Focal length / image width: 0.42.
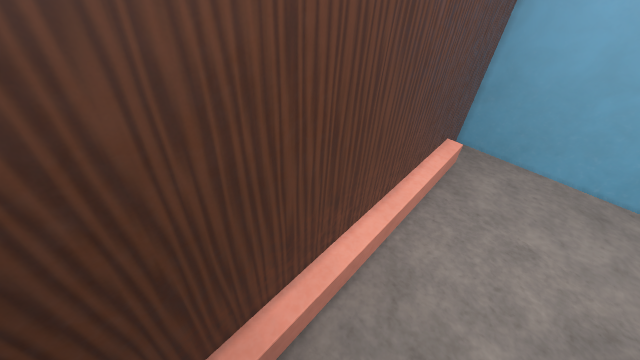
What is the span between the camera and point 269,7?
655 mm

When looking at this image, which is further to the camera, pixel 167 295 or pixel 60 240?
pixel 167 295

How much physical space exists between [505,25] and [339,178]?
2.367 metres

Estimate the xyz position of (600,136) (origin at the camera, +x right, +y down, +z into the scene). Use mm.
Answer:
(2426, -376, 2437)

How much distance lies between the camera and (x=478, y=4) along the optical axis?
5.656 feet

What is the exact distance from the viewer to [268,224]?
107.6 cm

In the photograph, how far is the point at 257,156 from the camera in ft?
2.810

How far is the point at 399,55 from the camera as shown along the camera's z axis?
125.1 cm

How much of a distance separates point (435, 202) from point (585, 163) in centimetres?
149.6

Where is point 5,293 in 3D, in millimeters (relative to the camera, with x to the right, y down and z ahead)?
(-576, 208, 516)

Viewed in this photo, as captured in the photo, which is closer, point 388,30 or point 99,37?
point 99,37

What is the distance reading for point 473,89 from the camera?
8.928 ft

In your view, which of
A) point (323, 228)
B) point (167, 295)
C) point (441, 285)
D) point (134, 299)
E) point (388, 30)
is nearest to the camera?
point (134, 299)

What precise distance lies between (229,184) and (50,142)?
407mm

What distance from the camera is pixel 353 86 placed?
42.64 inches

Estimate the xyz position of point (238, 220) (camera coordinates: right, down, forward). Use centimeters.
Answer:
(-26.9, 13.3, 92.8)

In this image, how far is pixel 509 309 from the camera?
1702mm

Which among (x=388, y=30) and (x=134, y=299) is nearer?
(x=134, y=299)

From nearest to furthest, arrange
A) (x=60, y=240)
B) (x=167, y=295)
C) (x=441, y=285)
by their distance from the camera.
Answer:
1. (x=60, y=240)
2. (x=167, y=295)
3. (x=441, y=285)

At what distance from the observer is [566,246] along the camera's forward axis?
213.3 cm

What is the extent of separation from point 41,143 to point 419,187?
2142 millimetres

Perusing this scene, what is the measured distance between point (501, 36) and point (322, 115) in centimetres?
252.5

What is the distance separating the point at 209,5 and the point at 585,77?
10.009 feet
